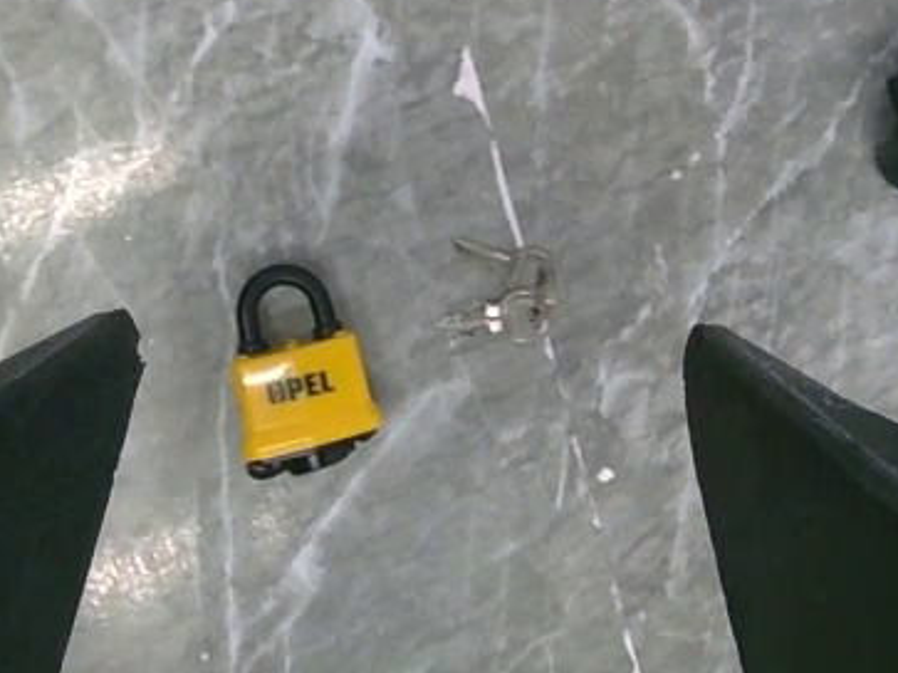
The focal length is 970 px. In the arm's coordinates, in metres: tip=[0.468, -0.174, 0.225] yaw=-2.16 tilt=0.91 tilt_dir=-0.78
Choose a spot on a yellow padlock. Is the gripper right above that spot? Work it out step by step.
Yellow padlock: pixel (307, 394)
Spot straight below the gripper: (299, 276)
Offset right in the picture ~ 0.002 m
Offset up in the picture ~ -0.039 m
Picture right, in the arm's axes = (cos(yaw), sin(yaw)) = (cos(-2.16), sin(-2.16)) = (-0.556, -0.831)
Picture up, in the arm's axes = (-sin(yaw), cos(yaw)) = (0.831, -0.556)
Move = offset right * picture right + offset up * picture up = 0.002 * (-0.556, -0.831) + (-0.039) * (0.831, -0.556) = (-0.034, 0.020) m
New position = tip + move = (0.468, -0.174) + (-0.034, 0.020) = (0.434, -0.154) m
Distance to move = sqrt((-0.034)**2 + 0.020**2) = 0.039 m
Lined up (within 0.02 m)? 0.039 >= 0.02, so no
